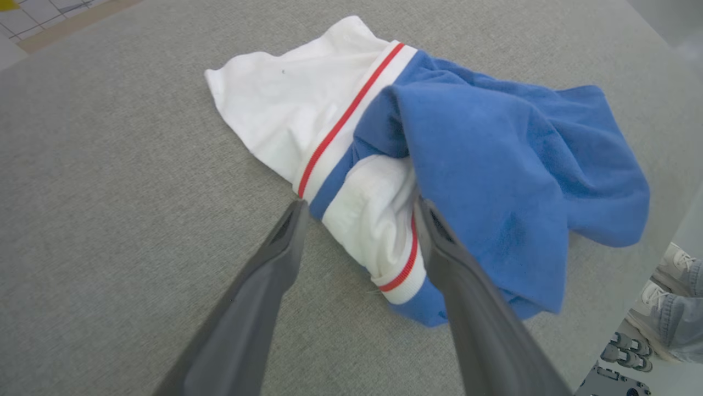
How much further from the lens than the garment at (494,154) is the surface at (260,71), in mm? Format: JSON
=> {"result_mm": 57}
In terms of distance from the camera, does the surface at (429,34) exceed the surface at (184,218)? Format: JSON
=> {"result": true}
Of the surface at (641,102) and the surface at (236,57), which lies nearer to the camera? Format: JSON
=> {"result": "surface at (236,57)"}
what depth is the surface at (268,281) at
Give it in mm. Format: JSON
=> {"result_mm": 73}
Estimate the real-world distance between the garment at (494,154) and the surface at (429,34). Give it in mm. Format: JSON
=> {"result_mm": 160}
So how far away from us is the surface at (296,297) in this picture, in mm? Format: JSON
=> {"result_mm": 160}
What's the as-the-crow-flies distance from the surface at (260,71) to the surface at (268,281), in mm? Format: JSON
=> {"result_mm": 165}
